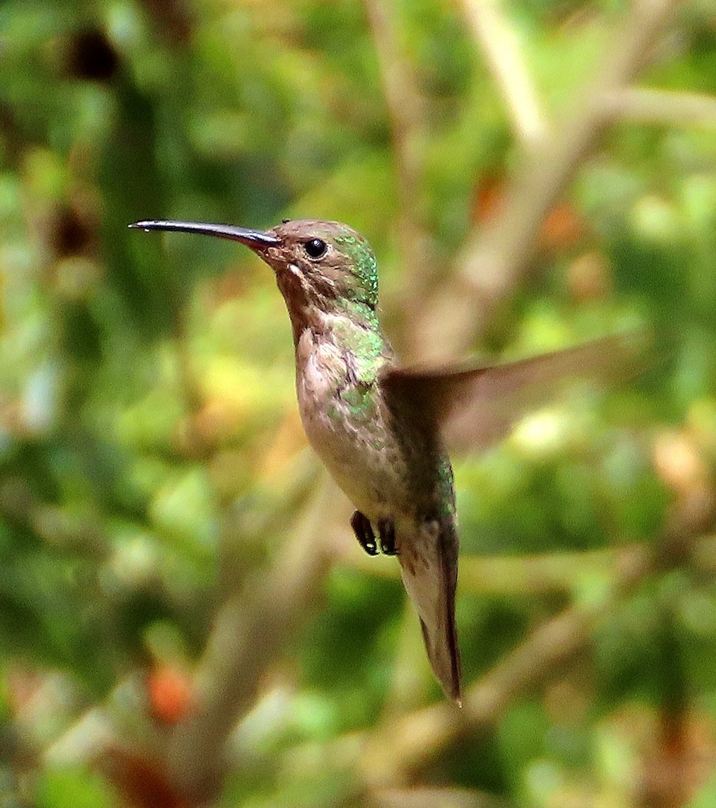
Q: Find the distance between the hovering hummingbird at (392, 409) and the camera.
A: About 0.323 metres.
Q: What depth would a depth sensor at the camera report for point (161, 37)?
A: About 0.482 metres.
Q: Find the depth of point (15, 66).
A: About 0.458 metres.
Q: Estimate how far from the lens point (98, 106) is.
A: About 0.474 metres.
Q: Has point (110, 479) got more than 0.82 metres of space between it and the camera?
A: Nope.
